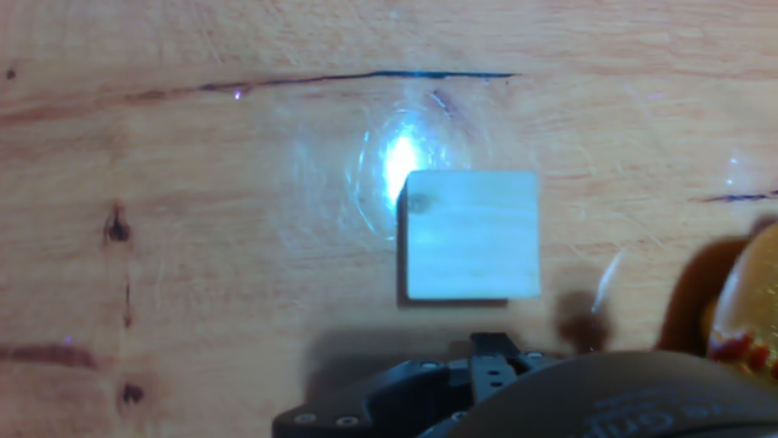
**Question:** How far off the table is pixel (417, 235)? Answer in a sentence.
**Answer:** It's 46 millimetres up.

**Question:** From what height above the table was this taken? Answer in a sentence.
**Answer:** It's 255 millimetres up.

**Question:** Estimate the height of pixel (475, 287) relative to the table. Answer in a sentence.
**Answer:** It's 47 millimetres up.

